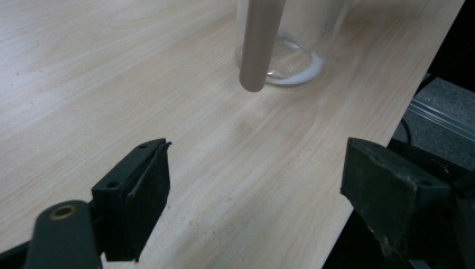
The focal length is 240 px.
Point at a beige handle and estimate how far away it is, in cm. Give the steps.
Location: (255, 52)
Opposite edges: (243, 42), (272, 46)
Size in pixels = √((272 - 243)² + (46 - 42)²) = 29 px
Physical size ≈ 1.6 cm
Distance from the camera = focal length × physical size / size in pixels = 240 × 1.6 / 29 = 13.2 cm
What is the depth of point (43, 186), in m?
0.133
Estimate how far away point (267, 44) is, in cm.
13.3
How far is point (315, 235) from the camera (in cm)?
13.1
